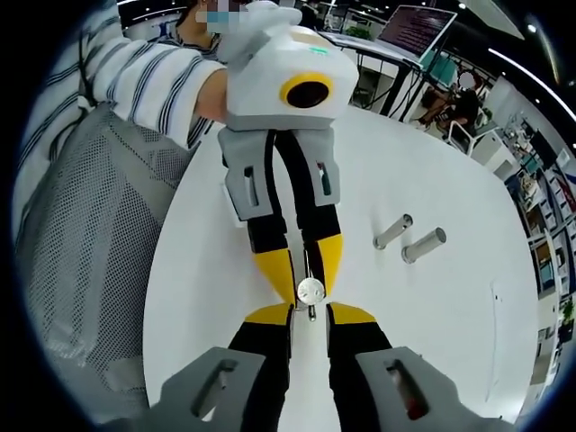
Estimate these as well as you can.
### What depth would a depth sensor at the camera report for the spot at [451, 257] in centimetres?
23.0

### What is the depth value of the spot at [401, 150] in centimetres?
33.8

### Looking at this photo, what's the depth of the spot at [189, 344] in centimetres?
13.2

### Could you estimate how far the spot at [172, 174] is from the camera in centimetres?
24.1

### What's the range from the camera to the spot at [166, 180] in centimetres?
23.3

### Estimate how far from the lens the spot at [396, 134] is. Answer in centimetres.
37.0

